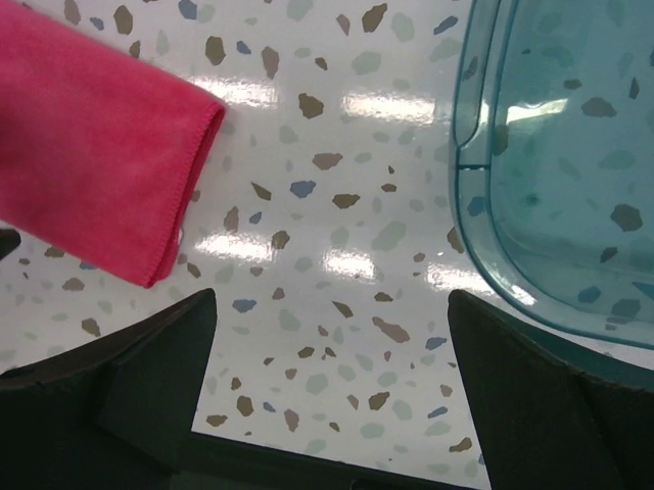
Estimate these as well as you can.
For this image, determine the depth of the teal tray at 552,153.
The teal tray at 552,153 has a depth from the camera of 26.0 cm.
What's the camera depth reading for the pink towel at 92,153?
The camera is separated from the pink towel at 92,153 by 29.1 cm.
Estimate the real-world distance between the pink towel at 92,153 and point 536,463.
In the real scene, the pink towel at 92,153 and point 536,463 are separated by 32.3 cm, point to point.
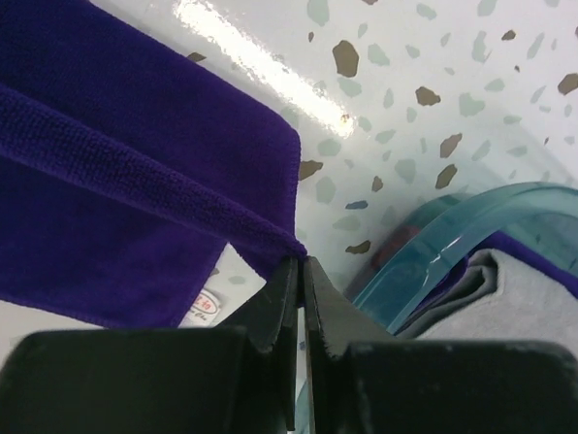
For this image, determine the depth of the pale grey-white towel at 544,306.
The pale grey-white towel at 544,306 has a depth from the camera of 25.8 cm.
What's the camera depth reading for the white label tag at 205,305?
The camera is separated from the white label tag at 205,305 by 26.7 cm.
Estimate the real-world distance between the white label tag at 205,305 and the pale grey-white towel at 544,306.
In the real scene, the white label tag at 205,305 and the pale grey-white towel at 544,306 are separated by 23.8 cm, point to point.
